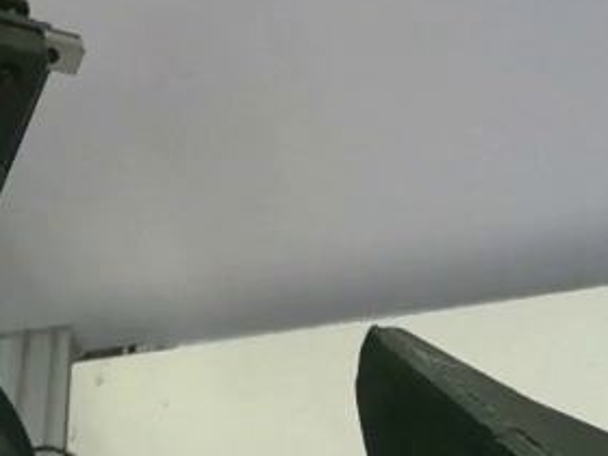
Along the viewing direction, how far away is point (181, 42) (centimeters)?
78.6 cm
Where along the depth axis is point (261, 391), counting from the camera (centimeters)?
85.8 cm
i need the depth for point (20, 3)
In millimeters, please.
258 mm
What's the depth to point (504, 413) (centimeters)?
11.0 cm
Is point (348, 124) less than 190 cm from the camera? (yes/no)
yes
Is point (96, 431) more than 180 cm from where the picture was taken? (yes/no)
no
